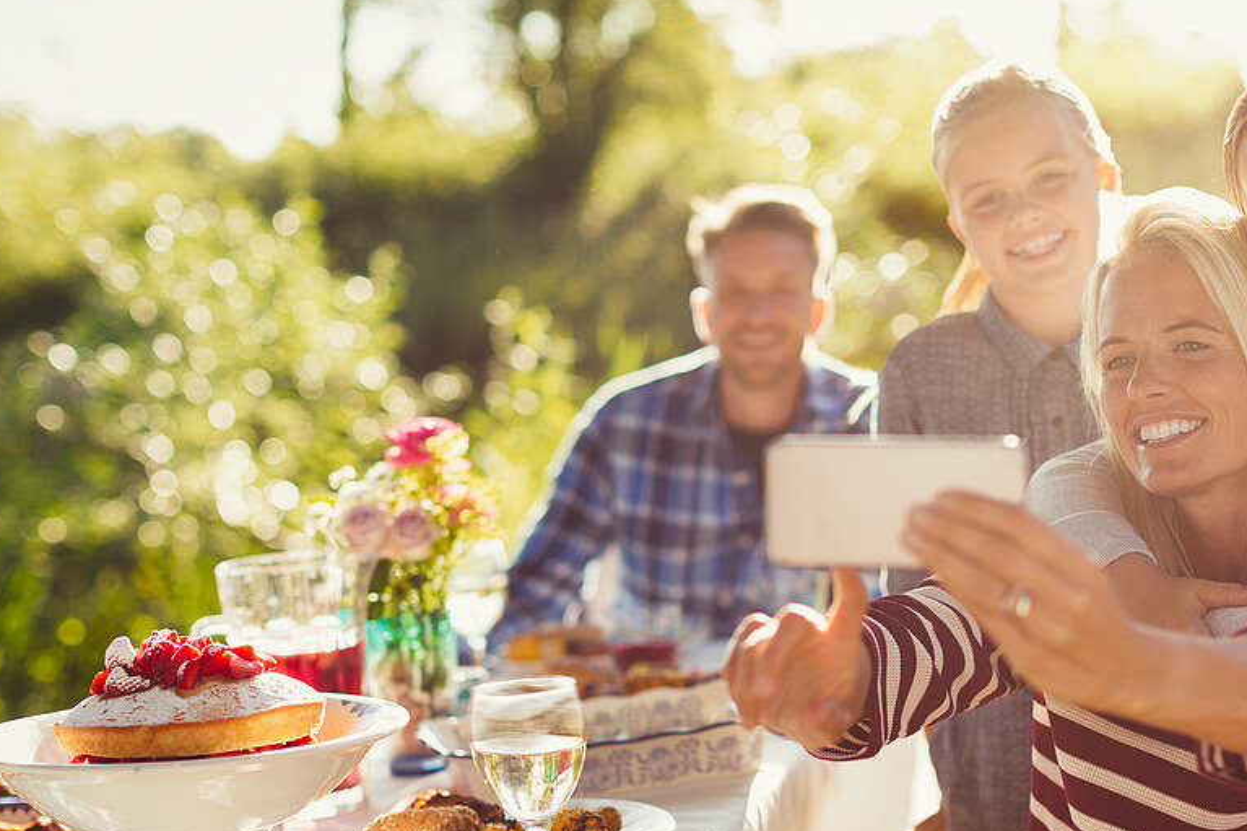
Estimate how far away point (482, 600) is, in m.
2.533
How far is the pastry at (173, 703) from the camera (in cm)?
136.8
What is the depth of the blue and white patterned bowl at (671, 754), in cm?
205.5
